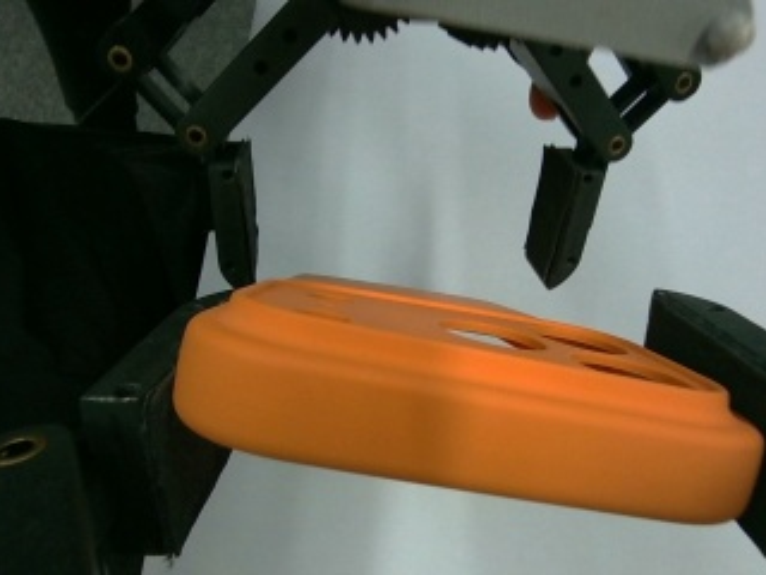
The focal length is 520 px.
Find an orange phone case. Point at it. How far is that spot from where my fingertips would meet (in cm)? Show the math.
Where the fingertips would meet: at (442, 317), depth ≈ 11.2 cm
Orange phone case: at (341, 377), depth ≈ 5.3 cm
Forward = object depth − fingertip depth = 5.3 − 11.2 = -5.9 cm
Right of the fingertips ≈ -1.5 cm
Down from the fingertips ≈ 0.3 cm
Straight-line distance = √(forward² + right² + down²) = √((-5.9)² + (-1.5)² + 0.3²) = 6.1 cm
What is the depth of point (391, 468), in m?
0.055
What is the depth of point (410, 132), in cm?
30.0
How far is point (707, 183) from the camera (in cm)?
32.6
